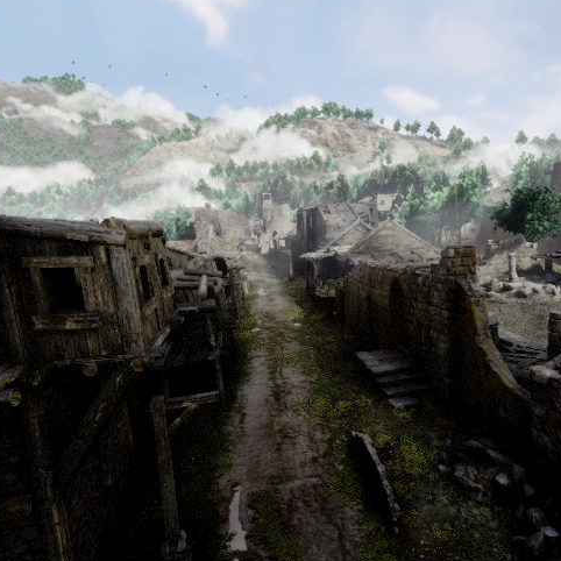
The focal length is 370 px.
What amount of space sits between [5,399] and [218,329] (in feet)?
43.2

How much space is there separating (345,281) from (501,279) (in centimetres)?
1728

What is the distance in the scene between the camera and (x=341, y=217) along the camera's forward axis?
5214cm

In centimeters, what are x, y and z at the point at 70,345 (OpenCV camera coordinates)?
(-445, 136, 829)

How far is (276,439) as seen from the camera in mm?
14541

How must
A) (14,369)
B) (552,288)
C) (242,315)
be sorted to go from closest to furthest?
(14,369)
(552,288)
(242,315)

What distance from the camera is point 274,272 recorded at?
64.1 meters

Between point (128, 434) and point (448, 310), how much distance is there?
12866 millimetres

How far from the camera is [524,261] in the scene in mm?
31611

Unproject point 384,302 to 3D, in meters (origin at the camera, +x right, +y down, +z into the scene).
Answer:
(6.16, 1.26, 21.64)

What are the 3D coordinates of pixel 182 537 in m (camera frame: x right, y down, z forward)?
(-2.38, 6.28, 9.53)

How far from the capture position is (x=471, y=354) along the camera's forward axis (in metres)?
14.0

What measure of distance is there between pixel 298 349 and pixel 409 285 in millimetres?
8631

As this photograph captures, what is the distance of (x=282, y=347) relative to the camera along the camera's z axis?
24.6 metres

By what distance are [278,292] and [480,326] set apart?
3387 cm

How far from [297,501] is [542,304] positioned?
2321 cm

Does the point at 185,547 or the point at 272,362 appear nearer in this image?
the point at 185,547

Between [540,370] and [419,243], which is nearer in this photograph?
[540,370]

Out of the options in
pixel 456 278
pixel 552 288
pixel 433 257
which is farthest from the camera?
pixel 433 257

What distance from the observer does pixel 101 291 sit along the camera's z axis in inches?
323

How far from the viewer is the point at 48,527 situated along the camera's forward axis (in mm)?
8413

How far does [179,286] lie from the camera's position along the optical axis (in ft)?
64.4

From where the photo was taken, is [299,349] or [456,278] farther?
[299,349]
